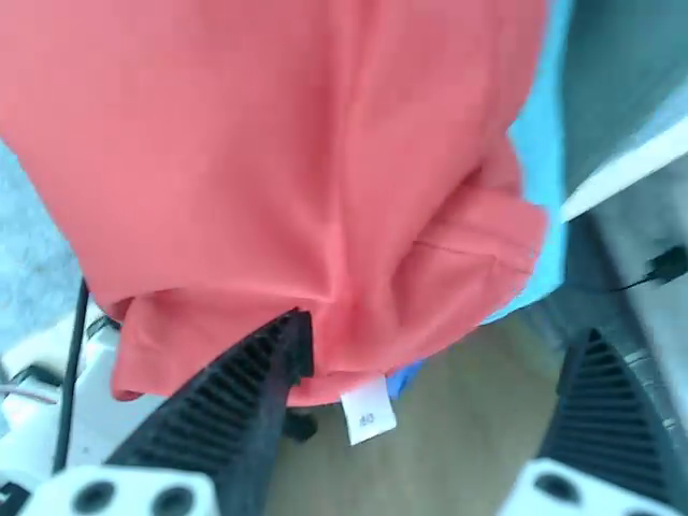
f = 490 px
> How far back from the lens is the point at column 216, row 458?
approximately 8.6 cm
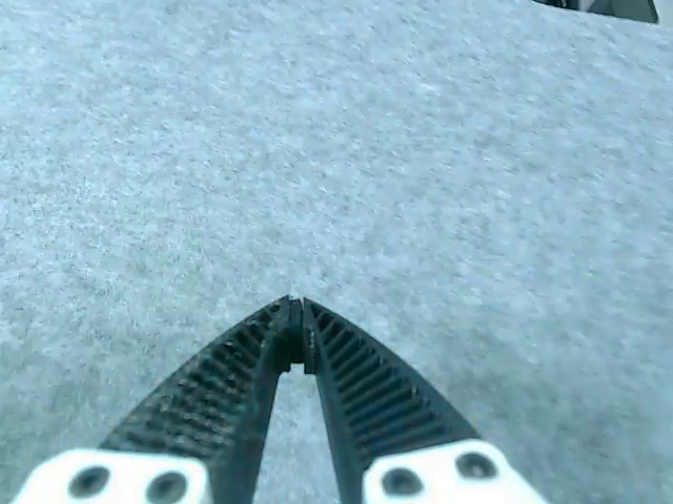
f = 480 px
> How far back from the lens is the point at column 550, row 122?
approximately 27.7 cm
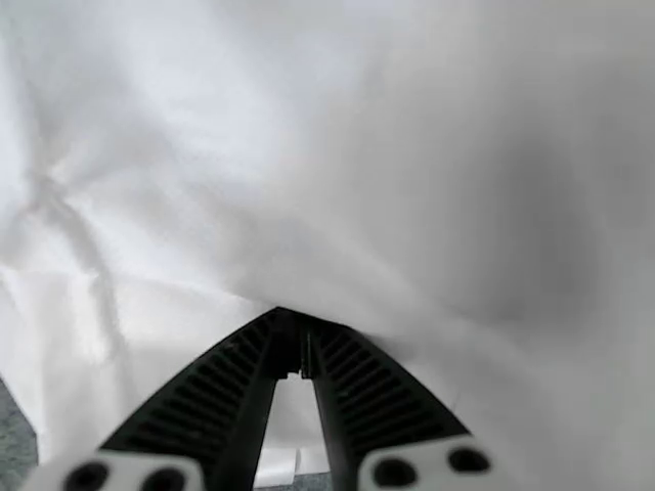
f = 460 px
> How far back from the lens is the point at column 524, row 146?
approximately 10.5 cm
